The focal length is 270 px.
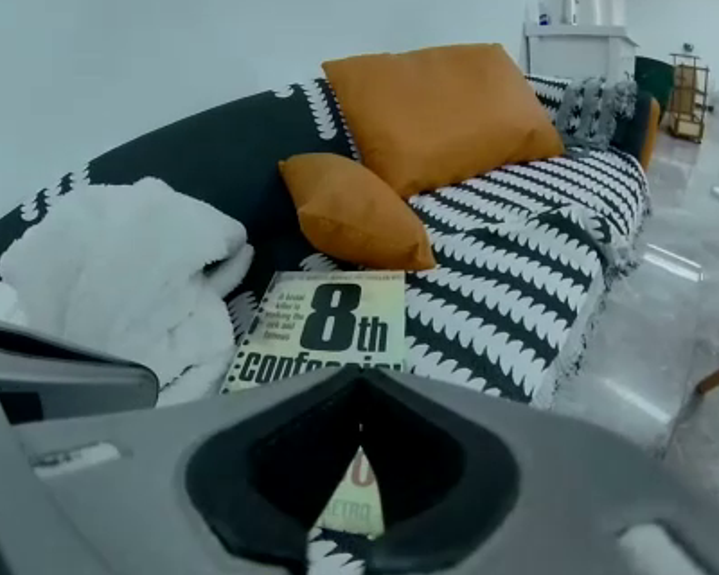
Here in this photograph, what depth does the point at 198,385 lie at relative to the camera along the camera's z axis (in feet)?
0.827

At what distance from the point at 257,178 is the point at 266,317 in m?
0.343

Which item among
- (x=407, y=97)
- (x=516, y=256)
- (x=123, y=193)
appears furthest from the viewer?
(x=407, y=97)

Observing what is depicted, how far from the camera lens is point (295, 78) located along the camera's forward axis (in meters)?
0.516

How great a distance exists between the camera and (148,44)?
0.320 m

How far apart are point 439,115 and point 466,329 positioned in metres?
0.426

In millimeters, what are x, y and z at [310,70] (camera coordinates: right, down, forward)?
(-125, -515, 523)

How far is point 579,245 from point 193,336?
1.596 ft

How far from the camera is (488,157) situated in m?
0.495

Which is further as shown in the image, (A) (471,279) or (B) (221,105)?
(B) (221,105)

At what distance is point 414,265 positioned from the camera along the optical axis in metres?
0.337

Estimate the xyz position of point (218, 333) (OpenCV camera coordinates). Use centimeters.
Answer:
(-14.2, 5.0, 26.3)

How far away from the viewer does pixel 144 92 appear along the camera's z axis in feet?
1.217

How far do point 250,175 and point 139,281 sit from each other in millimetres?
358

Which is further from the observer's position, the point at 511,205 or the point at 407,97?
the point at 407,97

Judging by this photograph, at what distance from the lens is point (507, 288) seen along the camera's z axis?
12.50 inches

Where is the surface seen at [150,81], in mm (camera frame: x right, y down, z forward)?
(-427, -386, 365)

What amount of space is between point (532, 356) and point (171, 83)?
0.753 m

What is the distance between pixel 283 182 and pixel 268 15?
1.301 ft

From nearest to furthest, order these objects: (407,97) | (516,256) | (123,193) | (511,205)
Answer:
(123,193) < (516,256) < (511,205) < (407,97)

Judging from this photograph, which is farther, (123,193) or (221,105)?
(221,105)

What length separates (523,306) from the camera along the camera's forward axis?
0.984ft

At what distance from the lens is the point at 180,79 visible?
0.395m
